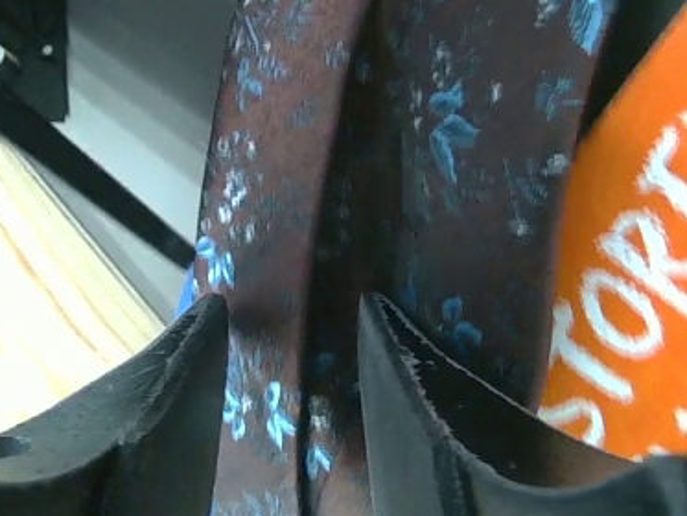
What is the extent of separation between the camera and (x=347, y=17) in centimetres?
12.1

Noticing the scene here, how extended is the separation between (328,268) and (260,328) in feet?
0.069

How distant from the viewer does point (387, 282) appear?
0.135m

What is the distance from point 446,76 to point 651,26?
30mm

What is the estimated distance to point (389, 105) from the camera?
0.126 m

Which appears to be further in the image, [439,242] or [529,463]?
[439,242]

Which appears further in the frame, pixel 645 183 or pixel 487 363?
pixel 487 363

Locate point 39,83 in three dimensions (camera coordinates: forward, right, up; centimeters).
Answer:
(22.6, -9.9, 5.6)

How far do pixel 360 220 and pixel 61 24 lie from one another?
0.141 m

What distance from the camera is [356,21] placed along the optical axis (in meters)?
0.119

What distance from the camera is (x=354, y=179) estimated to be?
5.18 inches

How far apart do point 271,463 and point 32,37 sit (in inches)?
5.93

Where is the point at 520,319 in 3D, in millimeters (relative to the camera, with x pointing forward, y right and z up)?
(110, 26, -9)

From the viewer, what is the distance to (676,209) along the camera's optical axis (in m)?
0.091

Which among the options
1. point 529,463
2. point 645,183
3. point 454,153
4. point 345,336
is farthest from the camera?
point 345,336

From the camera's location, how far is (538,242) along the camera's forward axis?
4.09 inches

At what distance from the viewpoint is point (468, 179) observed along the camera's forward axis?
111 mm

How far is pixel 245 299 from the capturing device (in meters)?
0.148

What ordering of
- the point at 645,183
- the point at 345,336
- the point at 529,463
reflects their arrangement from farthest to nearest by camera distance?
the point at 345,336
the point at 645,183
the point at 529,463

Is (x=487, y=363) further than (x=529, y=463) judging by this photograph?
Yes

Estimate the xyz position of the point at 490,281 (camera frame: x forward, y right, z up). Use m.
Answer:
(0.112, 0.022, -0.003)

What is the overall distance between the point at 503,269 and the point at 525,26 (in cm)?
3.5
